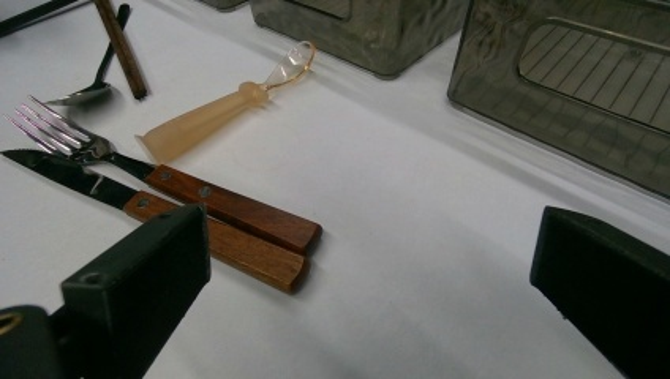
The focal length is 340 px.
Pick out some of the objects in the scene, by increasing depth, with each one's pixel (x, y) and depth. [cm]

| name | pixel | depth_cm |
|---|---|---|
| knife with wooden handle | [285, 270] | 13.8 |
| clear gray plastic bin | [571, 111] | 16.9 |
| beige plastic spoon | [174, 138] | 19.2 |
| fork with wooden handle | [59, 135] | 20.3 |
| clear gray plastic bin | [380, 37] | 21.5 |
| black metal spoon | [98, 87] | 23.5 |
| brown wooden stick | [131, 78] | 24.8 |

